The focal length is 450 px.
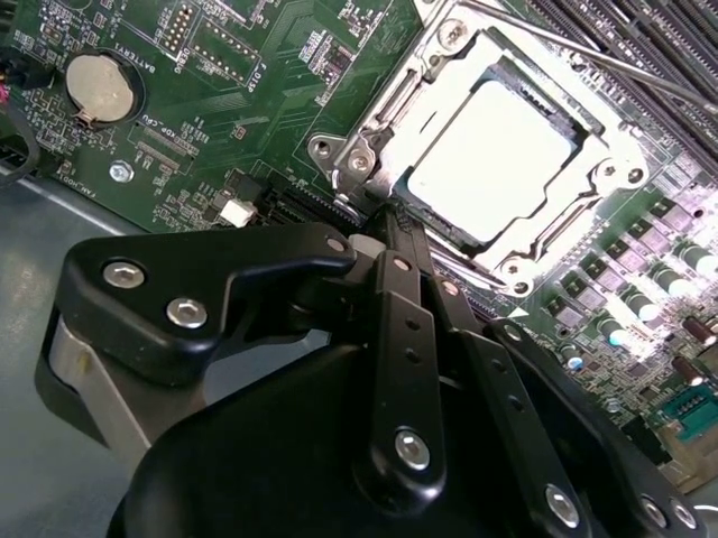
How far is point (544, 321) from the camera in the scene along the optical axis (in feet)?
0.609

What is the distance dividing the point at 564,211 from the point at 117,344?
0.478 feet

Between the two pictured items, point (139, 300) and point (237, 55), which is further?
point (237, 55)

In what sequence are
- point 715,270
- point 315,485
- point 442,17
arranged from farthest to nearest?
point 715,270
point 442,17
point 315,485

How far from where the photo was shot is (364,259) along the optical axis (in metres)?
0.126

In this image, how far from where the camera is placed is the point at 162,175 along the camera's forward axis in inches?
6.10

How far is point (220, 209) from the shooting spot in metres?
0.160

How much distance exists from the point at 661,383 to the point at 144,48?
0.249 meters

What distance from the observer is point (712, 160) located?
151 mm

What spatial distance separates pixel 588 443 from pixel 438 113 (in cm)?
10.0

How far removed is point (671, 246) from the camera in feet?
0.555

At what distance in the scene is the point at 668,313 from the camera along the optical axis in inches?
7.27

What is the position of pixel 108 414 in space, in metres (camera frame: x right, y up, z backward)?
(-0.040, -0.024, -0.071)

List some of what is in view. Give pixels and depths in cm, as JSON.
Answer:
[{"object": "round coin battery", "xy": [100, 89], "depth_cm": 13.6}]

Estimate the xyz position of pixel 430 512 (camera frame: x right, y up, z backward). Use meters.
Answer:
(0.011, -0.037, -0.066)

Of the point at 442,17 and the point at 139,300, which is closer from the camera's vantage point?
the point at 139,300

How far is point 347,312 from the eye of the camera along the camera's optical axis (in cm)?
11.4

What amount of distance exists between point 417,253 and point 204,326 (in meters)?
0.079
